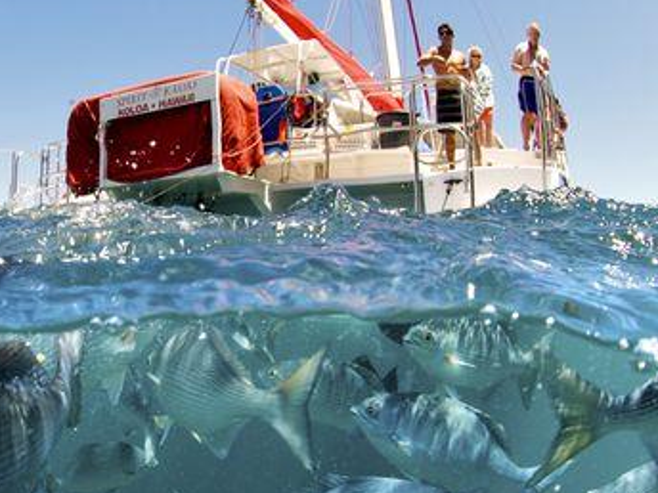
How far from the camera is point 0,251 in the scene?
26.9 ft

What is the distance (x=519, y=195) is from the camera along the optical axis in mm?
13096

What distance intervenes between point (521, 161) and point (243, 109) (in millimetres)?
4940

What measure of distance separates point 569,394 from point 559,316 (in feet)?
5.83

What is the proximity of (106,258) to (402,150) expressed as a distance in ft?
24.7

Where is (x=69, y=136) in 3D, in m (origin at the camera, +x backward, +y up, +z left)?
(-14.06, 1.80, 4.23)

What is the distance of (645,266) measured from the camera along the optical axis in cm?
880

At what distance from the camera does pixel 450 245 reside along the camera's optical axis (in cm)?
861

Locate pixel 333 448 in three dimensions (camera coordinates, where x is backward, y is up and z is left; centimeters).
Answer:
(-1365, -318, -7)

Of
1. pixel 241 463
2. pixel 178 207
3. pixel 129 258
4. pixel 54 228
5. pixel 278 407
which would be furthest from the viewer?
pixel 241 463

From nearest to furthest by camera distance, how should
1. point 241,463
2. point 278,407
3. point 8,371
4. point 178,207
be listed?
1. point 8,371
2. point 278,407
3. point 178,207
4. point 241,463

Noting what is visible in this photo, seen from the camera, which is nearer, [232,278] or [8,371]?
[8,371]

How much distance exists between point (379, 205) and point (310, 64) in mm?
7056

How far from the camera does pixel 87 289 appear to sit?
7573 mm

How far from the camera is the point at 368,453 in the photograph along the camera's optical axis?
1337cm

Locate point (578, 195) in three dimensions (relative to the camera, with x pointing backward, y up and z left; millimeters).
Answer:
(-12828, 718, -3564)

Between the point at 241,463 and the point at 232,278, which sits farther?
the point at 241,463

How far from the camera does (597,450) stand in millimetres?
23870

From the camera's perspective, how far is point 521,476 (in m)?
5.87

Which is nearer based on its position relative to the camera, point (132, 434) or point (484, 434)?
point (484, 434)

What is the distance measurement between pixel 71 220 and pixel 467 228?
15.2 feet

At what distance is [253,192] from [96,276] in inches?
231

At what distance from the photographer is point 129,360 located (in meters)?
9.30
